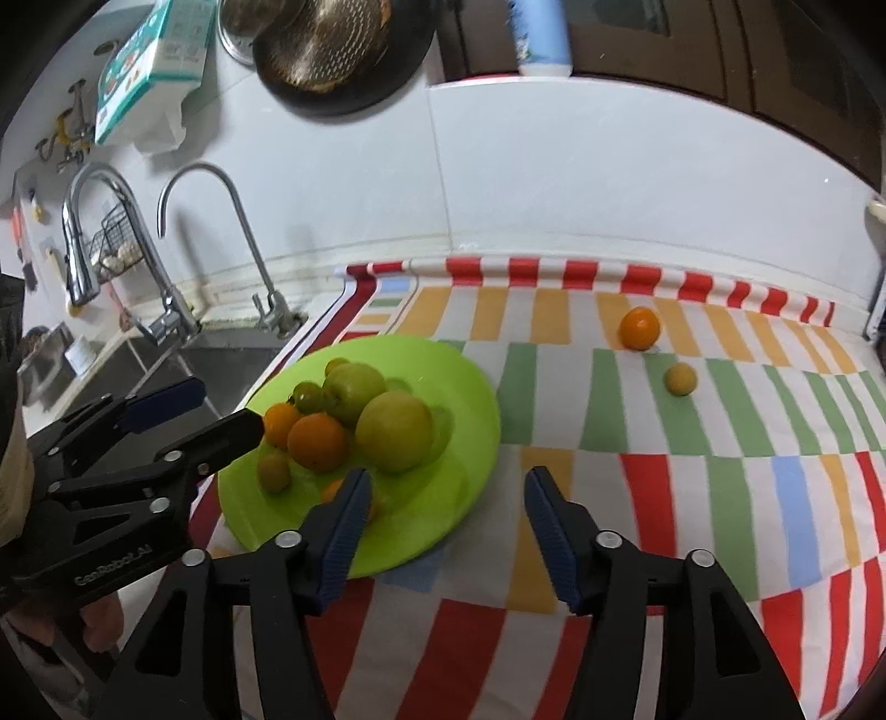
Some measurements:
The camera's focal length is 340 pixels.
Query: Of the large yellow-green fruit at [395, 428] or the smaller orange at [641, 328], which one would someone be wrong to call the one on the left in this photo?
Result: the smaller orange
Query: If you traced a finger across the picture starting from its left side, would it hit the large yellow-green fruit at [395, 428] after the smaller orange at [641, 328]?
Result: no
